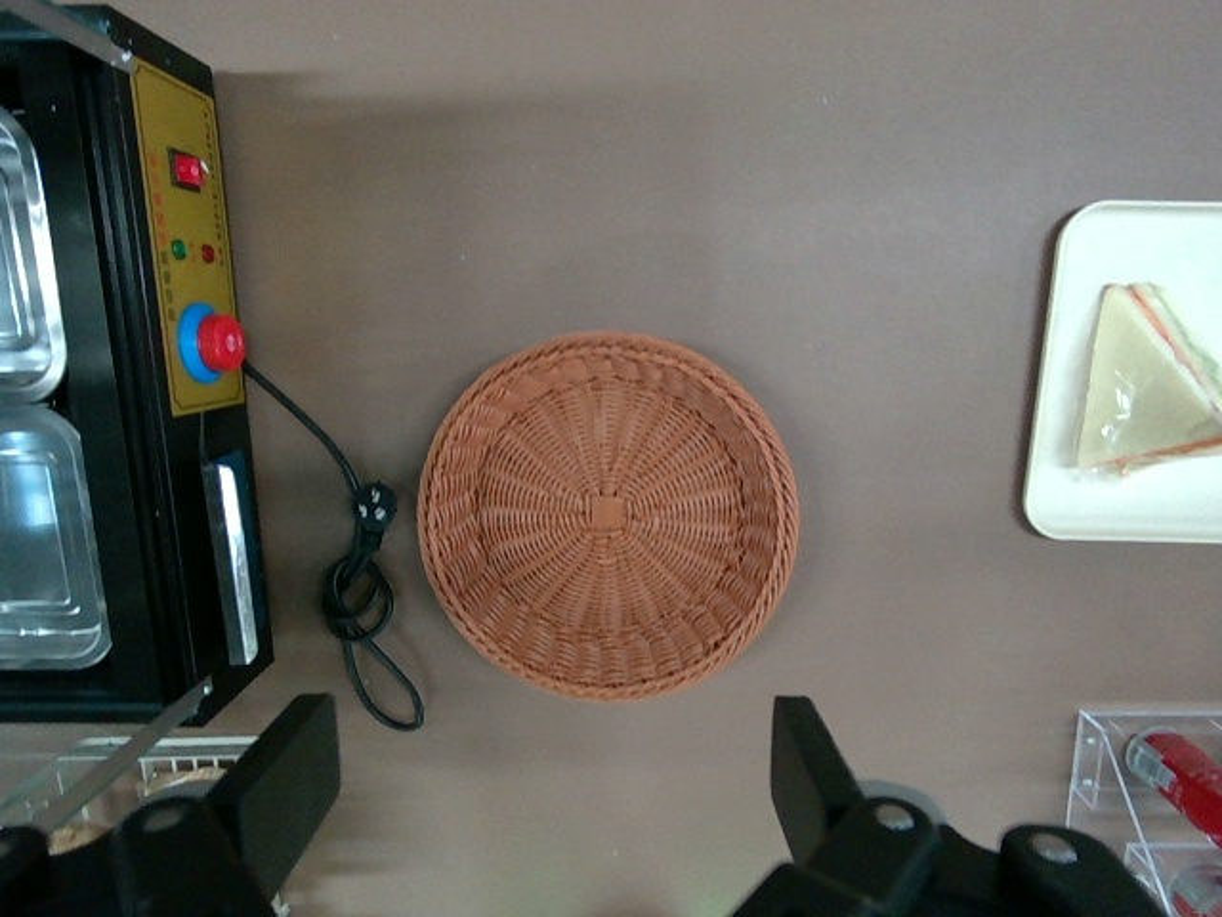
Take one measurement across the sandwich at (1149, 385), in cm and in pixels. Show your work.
Actual span ~ 14.1 cm
Edges: (1149, 285), (1149, 463)
Apparent span = 463 - 285 = 178 px
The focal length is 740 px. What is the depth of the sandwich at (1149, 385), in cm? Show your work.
Depth = focal length * actual span / apparent span = 740 * 14.1 / 178 = 58.6 cm
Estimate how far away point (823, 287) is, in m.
0.583
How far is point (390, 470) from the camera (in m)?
0.625
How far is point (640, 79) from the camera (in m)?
0.558
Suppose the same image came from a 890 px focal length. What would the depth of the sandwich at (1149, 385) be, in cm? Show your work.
Depth = focal length * actual span / apparent span = 890 * 14.1 / 178 = 70.5 cm
